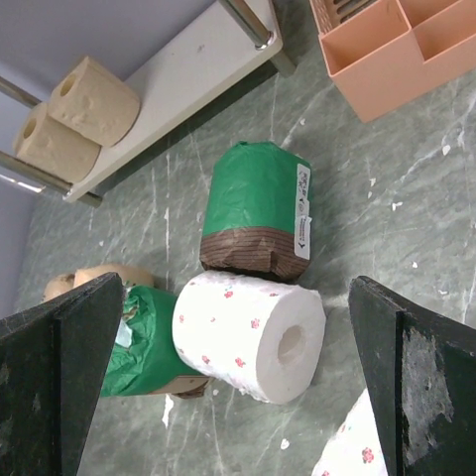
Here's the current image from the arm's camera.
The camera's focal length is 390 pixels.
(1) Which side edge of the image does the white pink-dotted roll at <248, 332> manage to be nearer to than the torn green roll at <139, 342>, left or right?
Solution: right
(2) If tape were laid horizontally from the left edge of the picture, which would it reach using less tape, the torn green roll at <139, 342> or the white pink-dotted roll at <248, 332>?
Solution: the torn green roll
